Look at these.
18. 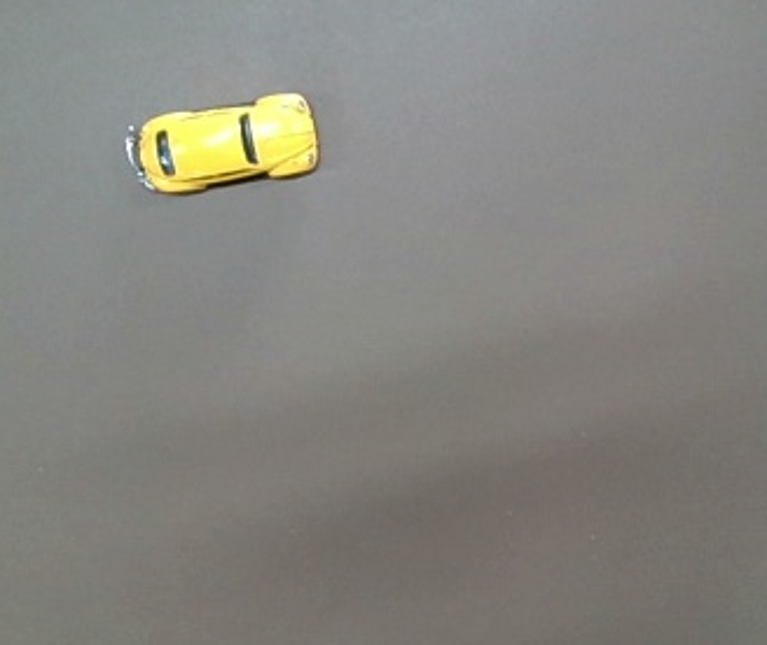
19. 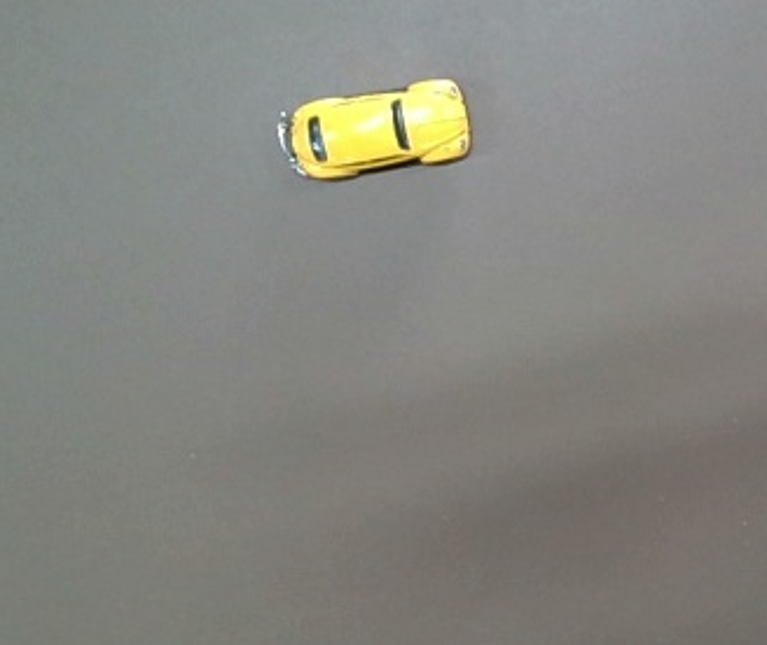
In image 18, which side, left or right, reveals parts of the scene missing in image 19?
right
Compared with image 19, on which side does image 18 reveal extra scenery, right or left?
right
